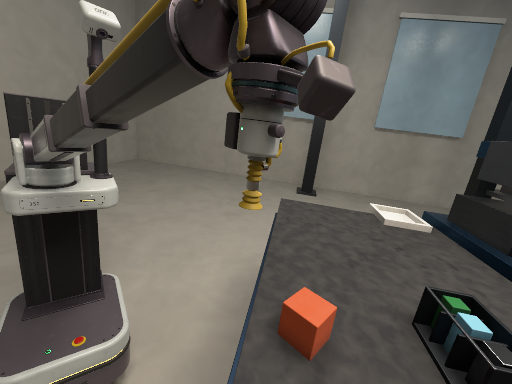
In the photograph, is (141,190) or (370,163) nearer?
(141,190)

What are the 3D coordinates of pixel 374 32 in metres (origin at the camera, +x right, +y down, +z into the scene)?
(2.336, -3.145, 4.680)

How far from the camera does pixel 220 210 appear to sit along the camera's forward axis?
11.067 ft

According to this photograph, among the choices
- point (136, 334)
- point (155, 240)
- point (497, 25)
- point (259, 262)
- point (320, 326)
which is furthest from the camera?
point (497, 25)

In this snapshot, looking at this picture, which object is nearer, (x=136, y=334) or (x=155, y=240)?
(x=136, y=334)

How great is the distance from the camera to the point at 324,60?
130 millimetres

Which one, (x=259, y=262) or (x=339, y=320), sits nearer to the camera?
(x=339, y=320)

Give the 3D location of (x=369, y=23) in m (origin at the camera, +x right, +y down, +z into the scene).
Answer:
(2.227, -3.307, 4.658)

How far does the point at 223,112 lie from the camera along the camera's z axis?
219.02 inches

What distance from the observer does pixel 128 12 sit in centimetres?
515.9

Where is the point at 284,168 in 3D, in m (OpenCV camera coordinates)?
(0.677, -0.558, 5.637)

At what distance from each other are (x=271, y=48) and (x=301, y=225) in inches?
38.20

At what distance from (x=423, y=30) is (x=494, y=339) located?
5885mm

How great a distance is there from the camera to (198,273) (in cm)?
194.0

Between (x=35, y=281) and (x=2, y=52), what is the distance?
3886mm

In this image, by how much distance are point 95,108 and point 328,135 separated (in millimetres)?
5345

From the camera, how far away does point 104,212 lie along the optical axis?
283.1 centimetres

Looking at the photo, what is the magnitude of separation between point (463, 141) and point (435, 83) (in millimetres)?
1336

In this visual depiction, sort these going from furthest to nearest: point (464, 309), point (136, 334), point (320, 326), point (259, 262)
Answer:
1. point (259, 262)
2. point (136, 334)
3. point (464, 309)
4. point (320, 326)

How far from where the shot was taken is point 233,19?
20.6 centimetres

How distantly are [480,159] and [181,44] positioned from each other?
4.646 metres

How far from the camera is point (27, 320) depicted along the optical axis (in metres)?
1.063

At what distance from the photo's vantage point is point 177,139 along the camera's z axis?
591.9cm
